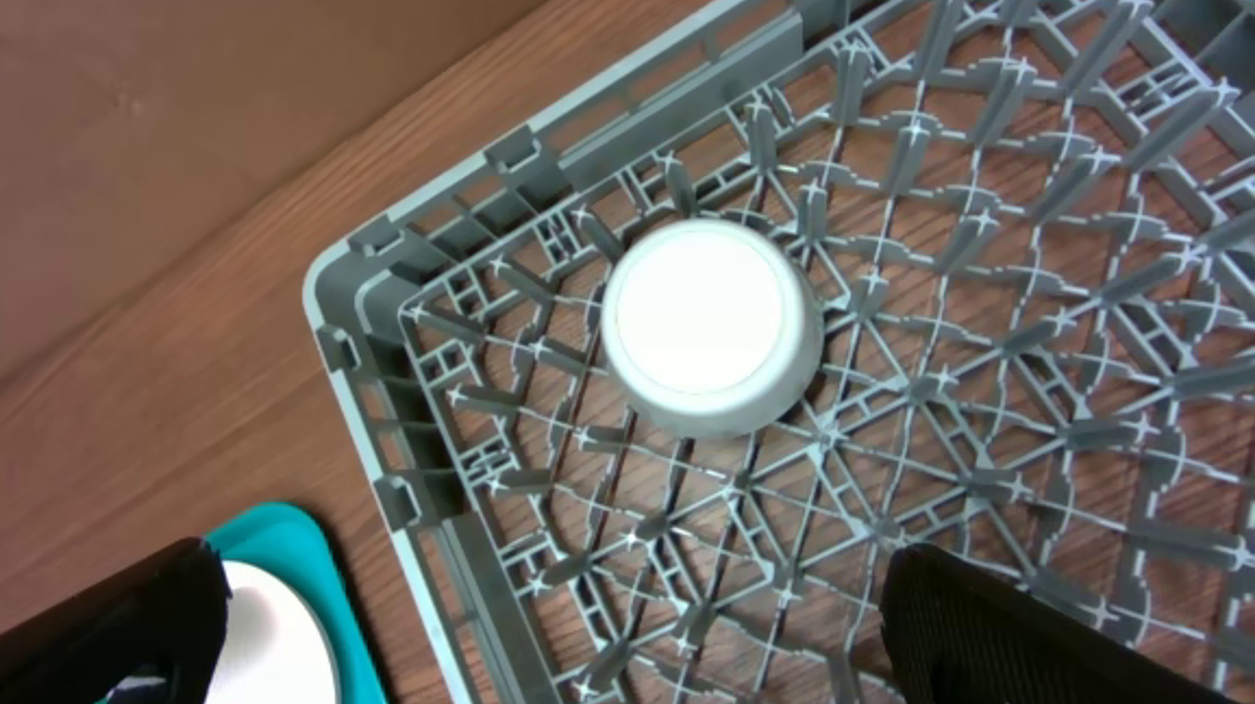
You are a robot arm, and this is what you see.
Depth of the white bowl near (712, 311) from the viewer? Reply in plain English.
In this image, the depth of the white bowl near (712, 311) is roughly 33.9 centimeters.

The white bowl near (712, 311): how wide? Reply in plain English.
The real width of the white bowl near (712, 311) is roughly 10.9 centimeters.

